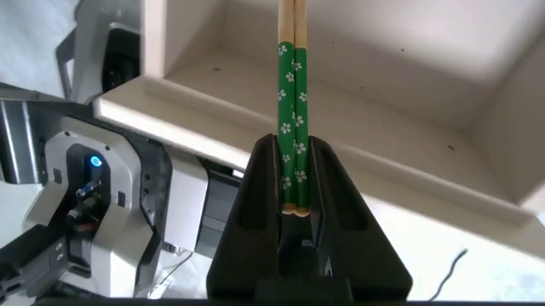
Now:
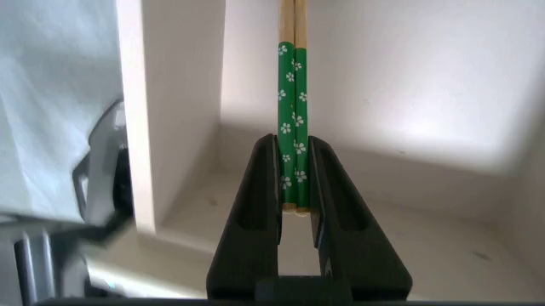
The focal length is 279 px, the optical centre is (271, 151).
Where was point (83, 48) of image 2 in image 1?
out of view
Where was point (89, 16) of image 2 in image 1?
out of view
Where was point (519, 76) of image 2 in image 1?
out of view
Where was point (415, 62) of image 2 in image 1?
out of view
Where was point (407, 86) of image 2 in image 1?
out of view
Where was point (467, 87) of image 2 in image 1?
out of view
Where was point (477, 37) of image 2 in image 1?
out of view
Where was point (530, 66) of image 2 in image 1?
out of view
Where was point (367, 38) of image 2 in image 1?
out of view
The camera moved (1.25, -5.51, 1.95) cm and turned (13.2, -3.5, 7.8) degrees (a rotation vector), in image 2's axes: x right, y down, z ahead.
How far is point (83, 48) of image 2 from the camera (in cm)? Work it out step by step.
Match in image 1: out of view, so can't triangulate
Depth by eye ≈ 70.2 cm
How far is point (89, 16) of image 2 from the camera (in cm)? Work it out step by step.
Match in image 1: out of view, so can't triangulate
Depth by eye ≈ 65.9 cm
